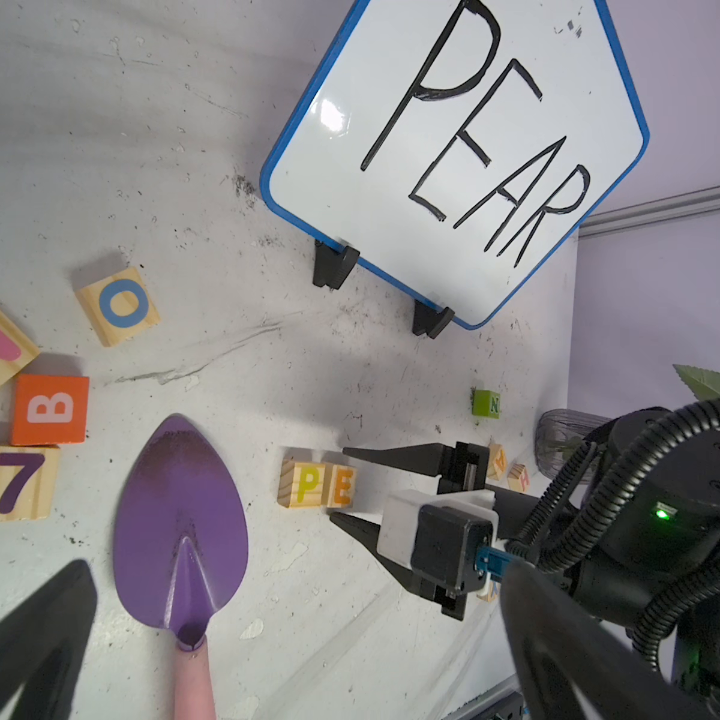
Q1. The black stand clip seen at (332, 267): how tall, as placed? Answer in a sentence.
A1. It's 35 mm tall.

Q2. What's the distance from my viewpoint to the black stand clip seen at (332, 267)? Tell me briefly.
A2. About 298 mm from the camera.

